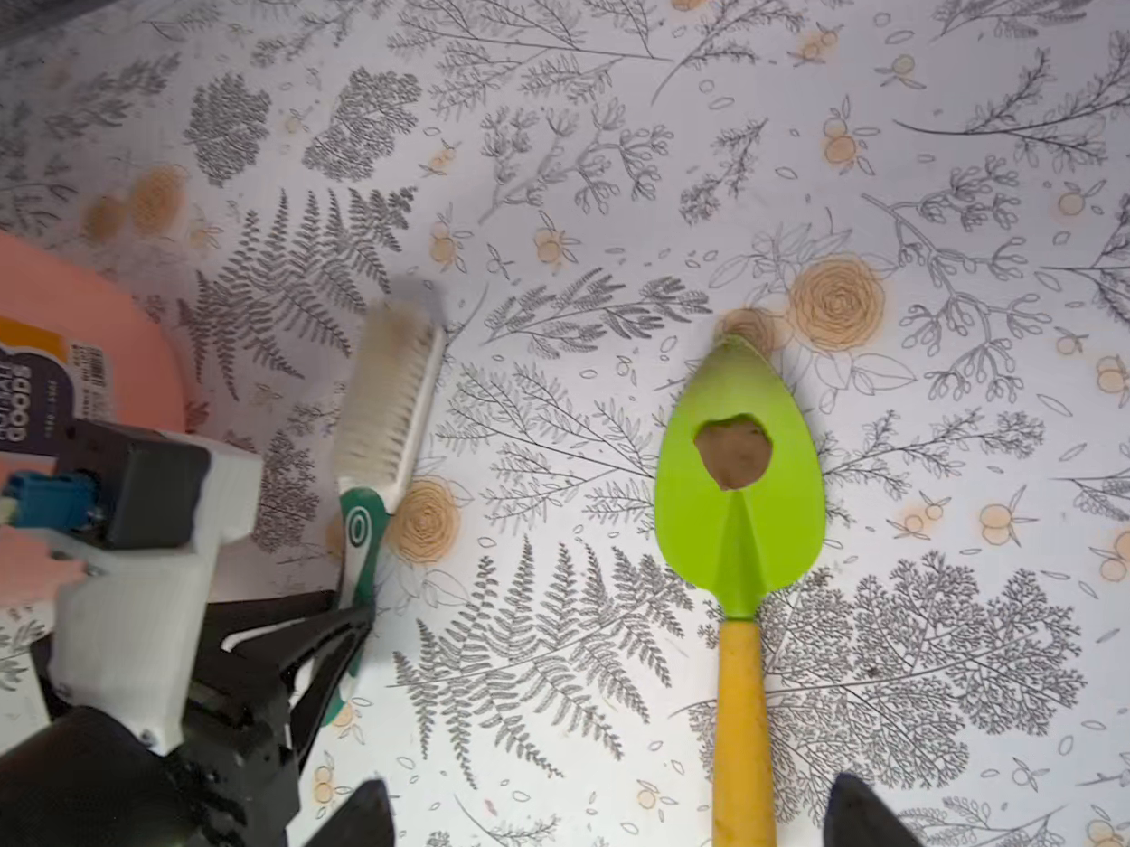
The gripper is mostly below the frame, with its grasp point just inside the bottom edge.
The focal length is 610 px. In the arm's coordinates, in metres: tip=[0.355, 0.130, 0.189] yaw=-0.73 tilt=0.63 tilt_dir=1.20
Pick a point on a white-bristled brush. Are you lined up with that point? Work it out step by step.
White-bristled brush: pixel (388, 408)
Going straight down, the gripper lands at: (706, 642)
Offset right in the picture ≈ -0.152 m
Offset up in the picture ≈ 0.099 m
Picture right, in the arm's axes = (cos(yaw), sin(yaw)) = (cos(-0.73), sin(-0.73)) = (0.745, -0.667)
Picture up, in the arm's axes = (-sin(yaw), cos(yaw)) = (0.667, 0.745)
Move = offset right × picture right + offset up × picture up = -0.152 × (0.745, -0.667) + 0.099 × (0.667, 0.745) = (-0.047, 0.175) m
Target = tip + move = (0.355, 0.130) + (-0.047, 0.175) = (0.308, 0.305) m
Distance to move = √((-0.047)² + 0.175²) = 0.181 m
Lined up (within 0.02 m)? 0.181 ≥ 0.02, so no
